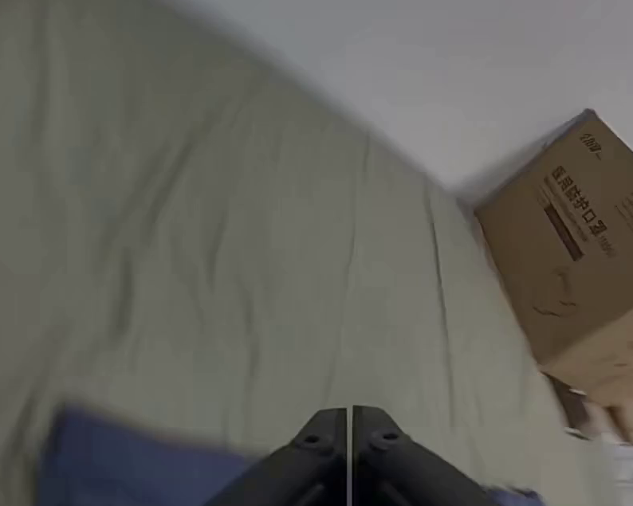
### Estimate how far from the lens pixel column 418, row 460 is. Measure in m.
0.081 metres.

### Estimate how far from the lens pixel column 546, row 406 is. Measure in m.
0.899 metres.

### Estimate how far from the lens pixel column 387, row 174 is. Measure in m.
1.005 metres.

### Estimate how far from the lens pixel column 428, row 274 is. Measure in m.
0.829 metres.

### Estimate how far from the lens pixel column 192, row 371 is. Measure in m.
0.369 metres.

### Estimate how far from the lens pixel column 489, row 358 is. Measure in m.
0.813 metres.

